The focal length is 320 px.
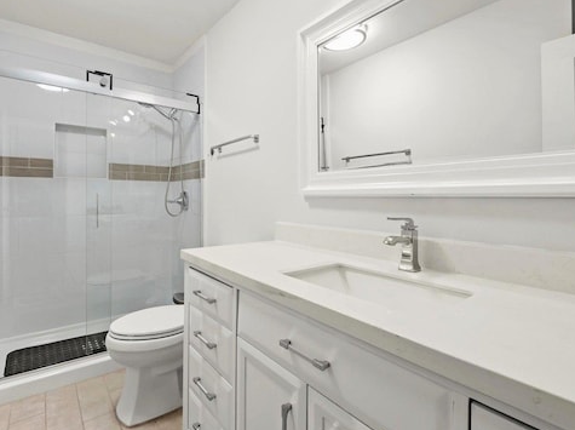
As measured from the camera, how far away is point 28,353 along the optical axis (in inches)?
77.6

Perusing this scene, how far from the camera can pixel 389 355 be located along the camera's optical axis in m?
0.61

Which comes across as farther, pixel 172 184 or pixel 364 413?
pixel 172 184

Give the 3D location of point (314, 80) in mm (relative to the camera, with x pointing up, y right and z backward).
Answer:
(622, 116, -1459)

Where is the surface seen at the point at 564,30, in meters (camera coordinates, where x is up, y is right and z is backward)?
(0.48, 0.71, -0.86)

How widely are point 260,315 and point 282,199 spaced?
856 mm

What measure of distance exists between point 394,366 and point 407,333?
0.25ft

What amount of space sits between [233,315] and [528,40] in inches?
45.9

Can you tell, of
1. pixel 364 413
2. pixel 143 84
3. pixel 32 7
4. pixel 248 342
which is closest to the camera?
pixel 364 413

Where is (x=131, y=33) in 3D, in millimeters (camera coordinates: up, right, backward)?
(1400, -1209, -2298)

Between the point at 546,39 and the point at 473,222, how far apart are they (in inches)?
20.4

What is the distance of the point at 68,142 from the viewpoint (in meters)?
2.25

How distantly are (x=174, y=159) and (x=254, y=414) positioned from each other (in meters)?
2.19

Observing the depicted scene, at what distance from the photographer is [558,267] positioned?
2.82 ft

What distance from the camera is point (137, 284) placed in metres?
2.53

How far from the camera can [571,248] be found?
86cm

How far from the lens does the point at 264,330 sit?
0.90 m

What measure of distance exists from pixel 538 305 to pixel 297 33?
1420 millimetres

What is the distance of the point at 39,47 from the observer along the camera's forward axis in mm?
2222

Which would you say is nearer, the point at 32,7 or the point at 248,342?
the point at 248,342

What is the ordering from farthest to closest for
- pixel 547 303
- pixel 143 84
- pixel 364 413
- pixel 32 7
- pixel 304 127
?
1. pixel 143 84
2. pixel 32 7
3. pixel 304 127
4. pixel 547 303
5. pixel 364 413

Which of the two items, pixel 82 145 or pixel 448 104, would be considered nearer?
pixel 448 104

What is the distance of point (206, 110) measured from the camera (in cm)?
235
